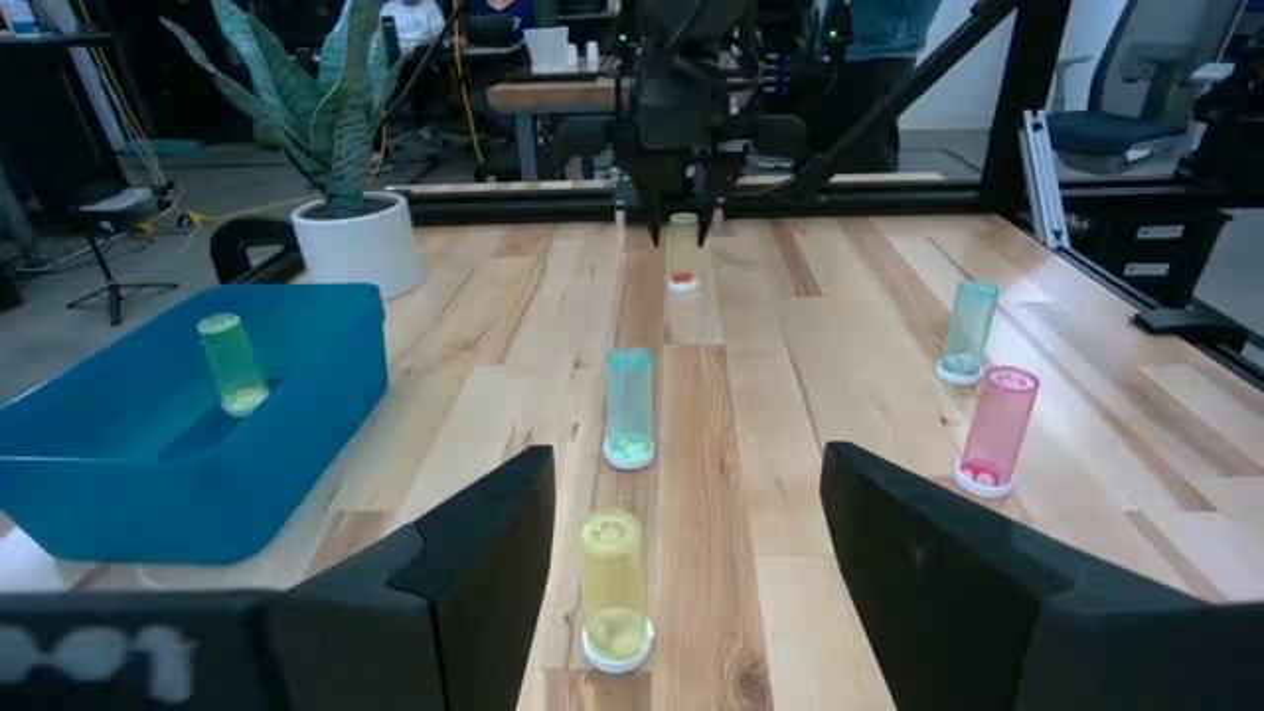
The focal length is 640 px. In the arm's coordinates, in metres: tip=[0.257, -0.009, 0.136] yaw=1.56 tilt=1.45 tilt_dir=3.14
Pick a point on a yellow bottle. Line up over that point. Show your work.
Yellow bottle: pixel (615, 589)
Where the gripper would land: below the picture
Offset right in the picture ~ -0.021 m
Offset up in the picture ~ 0.077 m
Picture right, in the arm's axes = (cos(yaw), sin(yaw)) = (cos(1.56), sin(1.56)) = (0.011, 1.000)
Picture up, in the arm's axes = (-sin(yaw), cos(yaw)) = (-1.000, 0.011)
Move = offset right * picture right + offset up * picture up = -0.021 * (0.011, 1.000) + 0.077 * (-1.000, 0.011) = (-0.077, -0.020) m
Goal = tip + move = (0.257, -0.009) + (-0.077, -0.020) = (0.180, -0.029) m
Distance to move = sqrt((-0.077)**2 + (-0.020)**2) = 0.080 m
Already lined up (within 0.02 m)? 0.080 >= 0.02, so no
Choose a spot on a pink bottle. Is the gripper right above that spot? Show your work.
Pink bottle: pixel (996, 429)
Where the gripper would land: below the picture
Offset right in the picture ~ 0.161 m
Offset up in the picture ~ 0.173 m
Picture right, in the arm's axes = (cos(yaw), sin(yaw)) = (cos(1.56), sin(1.56)) = (0.011, 1.000)
Picture up, in the arm's axes = (-sin(yaw), cos(yaw)) = (-1.000, 0.011)
Move = offset right * picture right + offset up * picture up = 0.161 * (0.011, 1.000) + 0.173 * (-1.000, 0.011) = (-0.171, 0.163) m
Goal = tip + move = (0.257, -0.009) + (-0.171, 0.163) = (0.086, 0.154) m
Distance to move = sqrt((-0.171)**2 + 0.163**2) = 0.236 m
Lined up (within 0.02 m)? 0.236 >= 0.02, so no
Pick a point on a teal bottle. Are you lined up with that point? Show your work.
Teal bottle: pixel (631, 407)
Where the gripper would land: below the picture
Offset right in the picture ~ -0.017 m
Offset up in the picture ~ 0.202 m
Picture right, in the arm's axes = (cos(yaw), sin(yaw)) = (cos(1.56), sin(1.56)) = (0.011, 1.000)
Picture up, in the arm's axes = (-sin(yaw), cos(yaw)) = (-1.000, 0.011)
Move = offset right * picture right + offset up * picture up = -0.017 * (0.011, 1.000) + 0.202 * (-1.000, 0.011) = (-0.202, -0.015) m
Goal = tip + move = (0.257, -0.009) + (-0.202, -0.015) = (0.055, -0.024) m
Distance to move = sqrt((-0.202)**2 + (-0.015)**2) = 0.203 m
Lined up (within 0.02 m)? 0.203 >= 0.02, so no
